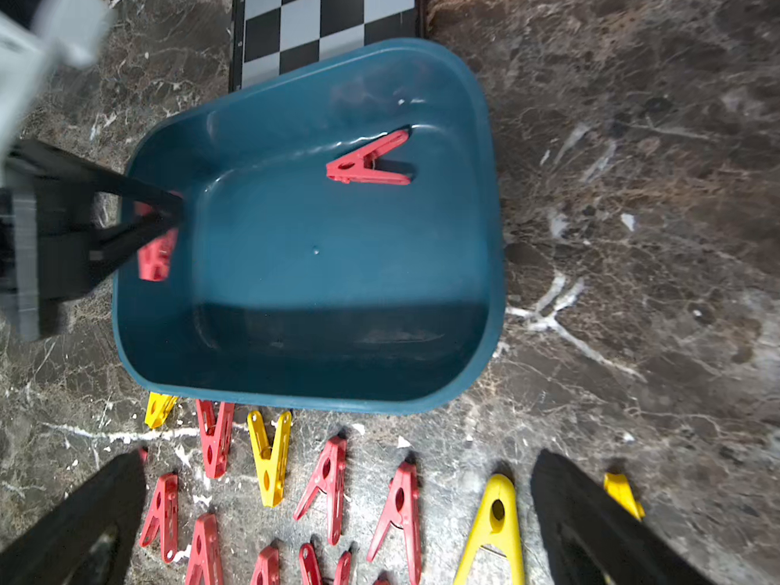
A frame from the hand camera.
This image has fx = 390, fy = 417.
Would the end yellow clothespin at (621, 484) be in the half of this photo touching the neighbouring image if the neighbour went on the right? yes
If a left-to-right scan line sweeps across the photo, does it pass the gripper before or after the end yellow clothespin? before
